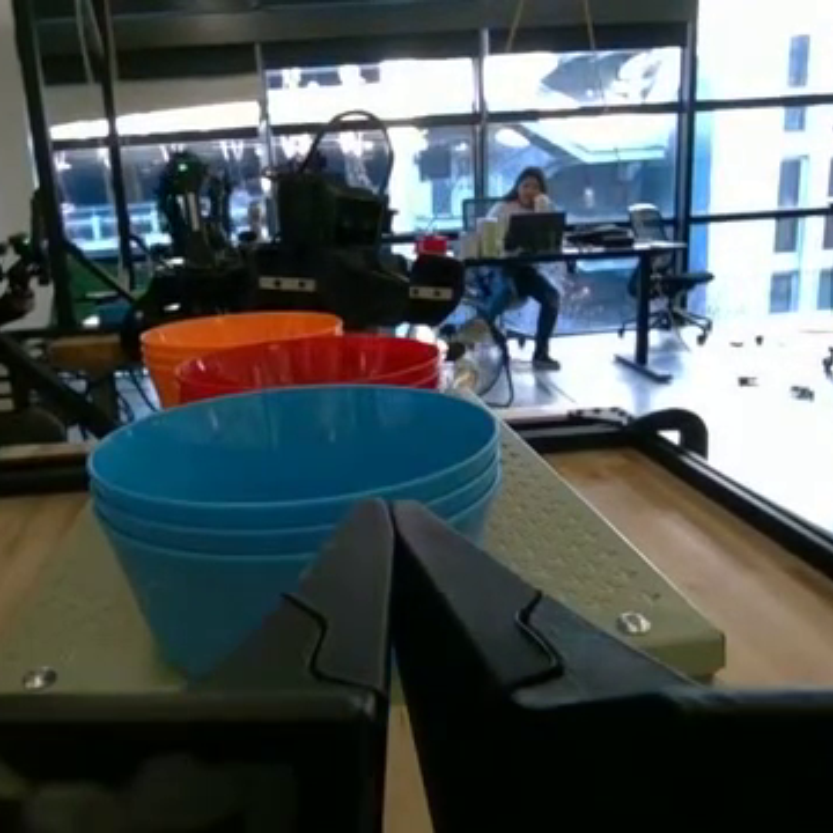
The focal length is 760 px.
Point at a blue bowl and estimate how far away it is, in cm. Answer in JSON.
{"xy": [255, 461], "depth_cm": 27.4}
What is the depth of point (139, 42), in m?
4.768
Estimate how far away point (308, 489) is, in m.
0.272
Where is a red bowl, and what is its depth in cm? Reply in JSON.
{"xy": [332, 359], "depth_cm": 38.3}
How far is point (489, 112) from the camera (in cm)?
489.5
